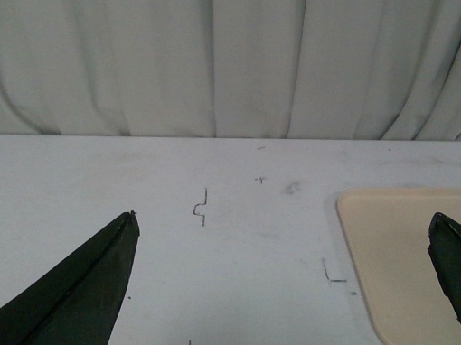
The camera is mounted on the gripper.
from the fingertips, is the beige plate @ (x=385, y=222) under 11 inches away no
